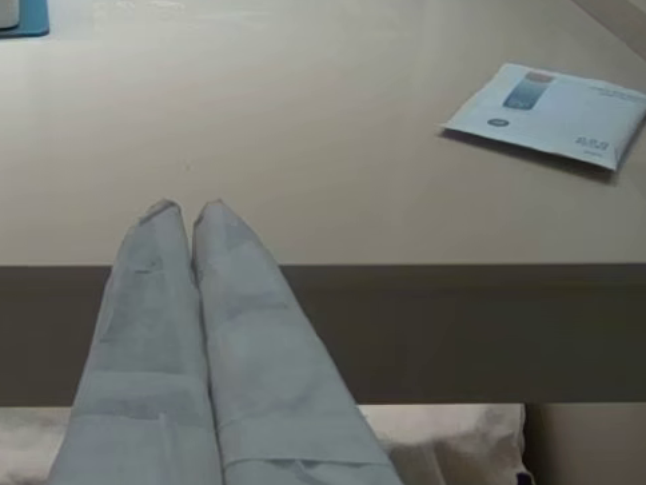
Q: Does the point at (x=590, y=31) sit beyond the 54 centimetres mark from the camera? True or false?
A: true
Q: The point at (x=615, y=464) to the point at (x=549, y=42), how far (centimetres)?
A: ~31.4 centimetres
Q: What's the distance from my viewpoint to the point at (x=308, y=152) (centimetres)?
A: ~51.5 centimetres
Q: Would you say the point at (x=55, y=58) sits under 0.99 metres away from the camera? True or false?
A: true
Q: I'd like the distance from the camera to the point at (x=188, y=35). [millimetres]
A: ~651 millimetres
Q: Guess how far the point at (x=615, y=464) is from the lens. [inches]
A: ~27.6 inches
